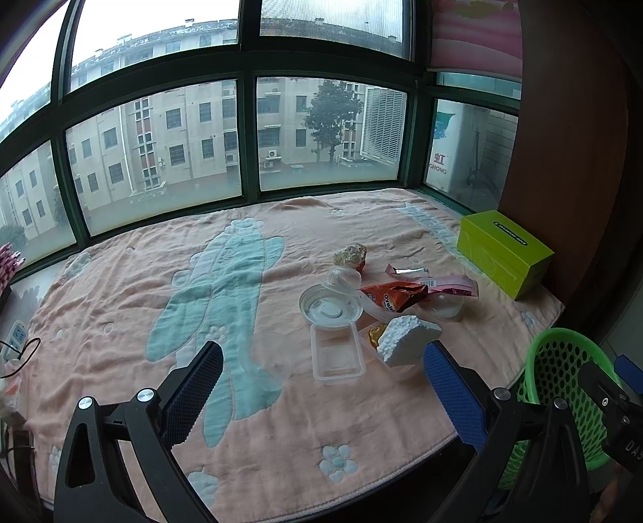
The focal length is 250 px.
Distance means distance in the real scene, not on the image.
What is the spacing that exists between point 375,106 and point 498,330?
794 millimetres

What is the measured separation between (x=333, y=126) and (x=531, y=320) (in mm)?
775

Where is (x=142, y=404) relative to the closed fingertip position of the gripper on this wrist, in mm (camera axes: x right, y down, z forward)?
(-57, 7, -75)

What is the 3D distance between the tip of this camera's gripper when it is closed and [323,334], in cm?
21.5

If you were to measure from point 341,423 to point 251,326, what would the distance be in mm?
188

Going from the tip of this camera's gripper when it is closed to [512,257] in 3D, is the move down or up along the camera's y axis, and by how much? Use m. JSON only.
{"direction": "up", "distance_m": 0.066}

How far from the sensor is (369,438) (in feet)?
0.718

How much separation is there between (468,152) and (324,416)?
3.822 feet

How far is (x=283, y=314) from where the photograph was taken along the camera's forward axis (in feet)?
1.216

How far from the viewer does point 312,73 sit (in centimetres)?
54.9

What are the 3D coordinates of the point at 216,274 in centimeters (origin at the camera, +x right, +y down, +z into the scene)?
(-19.8, 0.2, 44.2)

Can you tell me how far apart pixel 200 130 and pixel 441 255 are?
0.718m

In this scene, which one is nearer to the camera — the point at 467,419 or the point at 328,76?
the point at 467,419

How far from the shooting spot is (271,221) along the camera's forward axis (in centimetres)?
62.3

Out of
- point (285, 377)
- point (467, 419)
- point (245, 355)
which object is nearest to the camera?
point (467, 419)

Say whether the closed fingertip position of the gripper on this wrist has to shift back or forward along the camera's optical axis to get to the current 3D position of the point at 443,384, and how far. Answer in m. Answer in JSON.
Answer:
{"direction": "back", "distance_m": 0.043}

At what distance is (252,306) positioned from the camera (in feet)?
1.244

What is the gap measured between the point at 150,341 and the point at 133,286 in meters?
0.168

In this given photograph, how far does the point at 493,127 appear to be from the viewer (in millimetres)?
703

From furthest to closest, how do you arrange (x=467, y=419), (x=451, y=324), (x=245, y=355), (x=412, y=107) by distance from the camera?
(x=412, y=107), (x=451, y=324), (x=245, y=355), (x=467, y=419)

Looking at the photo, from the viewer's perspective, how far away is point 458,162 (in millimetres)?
930

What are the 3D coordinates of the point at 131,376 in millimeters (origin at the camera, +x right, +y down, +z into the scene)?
(-267, 145, 250)

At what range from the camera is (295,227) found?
0.595 meters

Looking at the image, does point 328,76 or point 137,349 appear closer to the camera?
point 137,349

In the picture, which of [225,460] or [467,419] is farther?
[225,460]

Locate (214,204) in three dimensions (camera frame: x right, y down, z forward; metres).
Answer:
(-0.327, -0.211, 0.691)

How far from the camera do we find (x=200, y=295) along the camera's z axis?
39.2 centimetres
